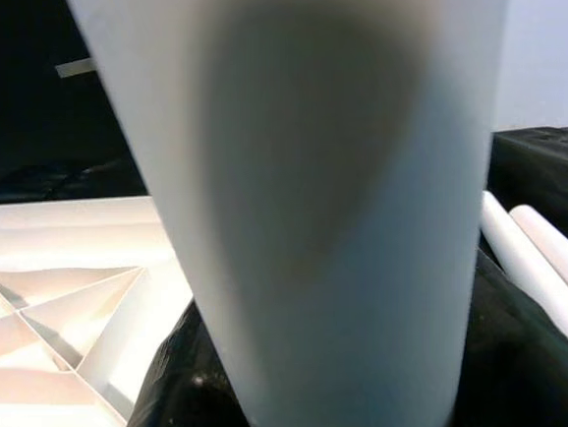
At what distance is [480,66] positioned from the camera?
0.05 metres

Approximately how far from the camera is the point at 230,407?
59 mm

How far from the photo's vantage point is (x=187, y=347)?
64 mm

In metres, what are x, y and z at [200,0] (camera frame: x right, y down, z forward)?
(-0.008, -0.022, 0.040)

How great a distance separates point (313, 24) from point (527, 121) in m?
0.61

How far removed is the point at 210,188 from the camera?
50 millimetres

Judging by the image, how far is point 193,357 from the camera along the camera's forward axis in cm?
6.2

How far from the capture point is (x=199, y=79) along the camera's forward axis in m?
0.04

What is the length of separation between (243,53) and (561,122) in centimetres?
63.7

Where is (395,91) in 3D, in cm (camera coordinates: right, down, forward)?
(1.3, -1.4, 4.4)

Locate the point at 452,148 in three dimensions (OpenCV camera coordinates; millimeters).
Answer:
(22, -8, 50)

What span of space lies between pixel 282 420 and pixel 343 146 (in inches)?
1.59

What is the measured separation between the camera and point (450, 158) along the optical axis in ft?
0.17

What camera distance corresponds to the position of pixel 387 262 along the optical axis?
0.05 m

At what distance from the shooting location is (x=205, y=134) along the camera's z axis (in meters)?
0.05
